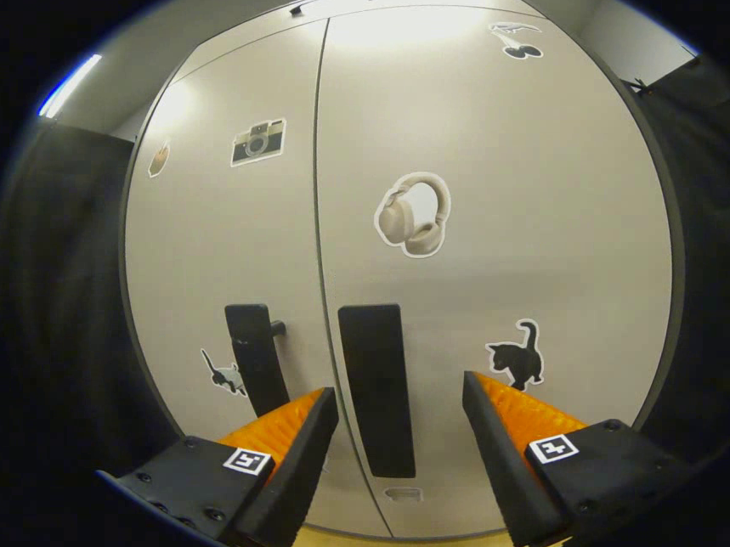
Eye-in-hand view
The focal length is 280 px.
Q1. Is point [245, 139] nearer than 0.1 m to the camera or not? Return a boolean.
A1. False

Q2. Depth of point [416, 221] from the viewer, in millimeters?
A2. 143 mm, roughly.

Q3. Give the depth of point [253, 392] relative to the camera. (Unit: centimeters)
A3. 13.9 cm from the camera.

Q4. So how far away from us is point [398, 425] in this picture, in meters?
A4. Approximately 0.133 m.

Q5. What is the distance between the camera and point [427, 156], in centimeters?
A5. Roughly 14.1 cm.

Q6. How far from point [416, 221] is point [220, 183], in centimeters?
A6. About 14.6 cm.

